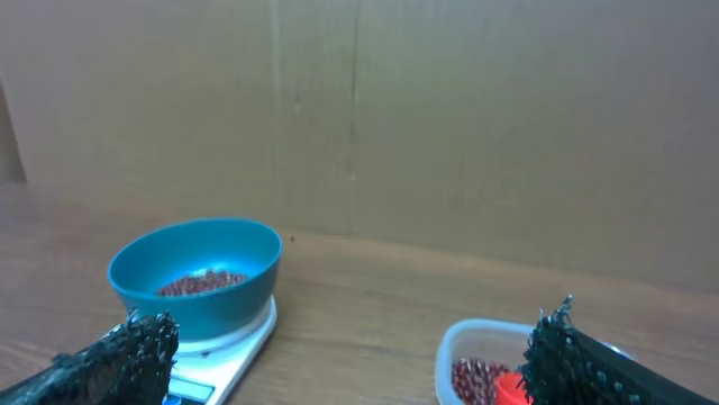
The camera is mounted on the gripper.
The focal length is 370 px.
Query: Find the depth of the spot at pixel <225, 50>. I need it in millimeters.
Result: ~624 millimetres
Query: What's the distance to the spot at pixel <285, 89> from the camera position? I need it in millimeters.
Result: ~615 millimetres
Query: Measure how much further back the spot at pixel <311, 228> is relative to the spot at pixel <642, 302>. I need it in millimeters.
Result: ~188 millimetres
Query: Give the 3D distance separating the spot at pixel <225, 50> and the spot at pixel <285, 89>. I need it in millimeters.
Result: ~128 millimetres
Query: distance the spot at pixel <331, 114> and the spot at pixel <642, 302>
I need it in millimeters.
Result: ~530 millimetres
